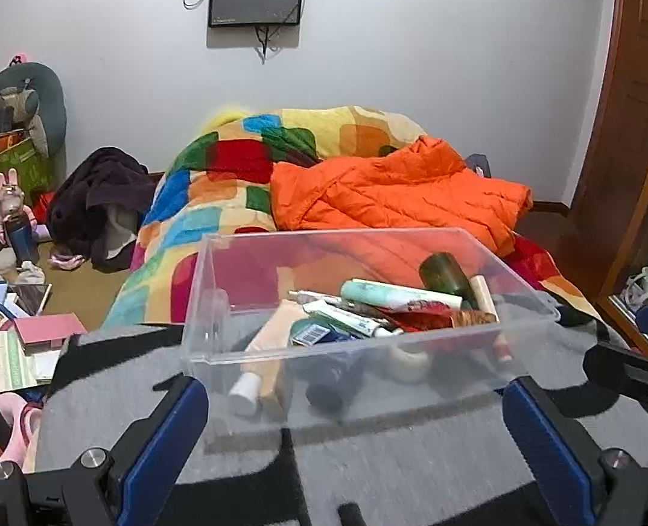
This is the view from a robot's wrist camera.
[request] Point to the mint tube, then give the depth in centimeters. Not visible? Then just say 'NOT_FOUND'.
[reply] 399,295, 31.4 centimeters
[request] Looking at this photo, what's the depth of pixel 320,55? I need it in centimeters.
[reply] about 152.7 centimeters
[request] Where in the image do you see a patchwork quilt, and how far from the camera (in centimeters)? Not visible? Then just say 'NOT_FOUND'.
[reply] 236,177, 79.8 centimeters
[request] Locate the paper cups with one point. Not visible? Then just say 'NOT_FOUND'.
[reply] NOT_FOUND
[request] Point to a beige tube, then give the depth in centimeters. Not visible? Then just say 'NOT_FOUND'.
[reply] 266,351, 19.3 centimeters
